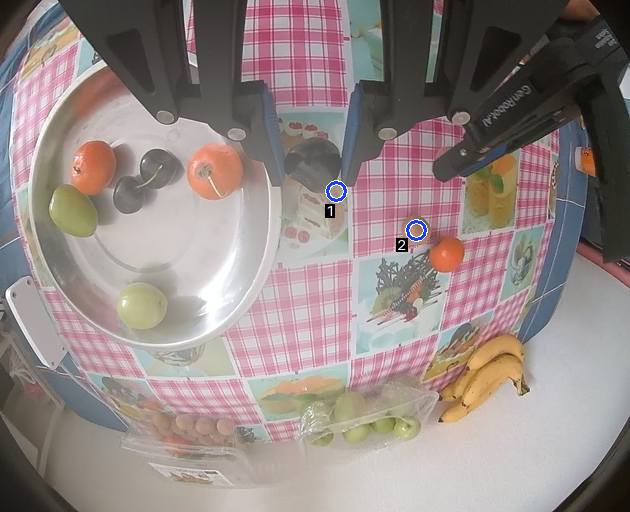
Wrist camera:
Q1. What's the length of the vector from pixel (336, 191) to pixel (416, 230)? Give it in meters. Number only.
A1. 0.073

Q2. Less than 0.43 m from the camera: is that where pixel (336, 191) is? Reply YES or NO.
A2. YES

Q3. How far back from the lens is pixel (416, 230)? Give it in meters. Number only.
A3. 0.186

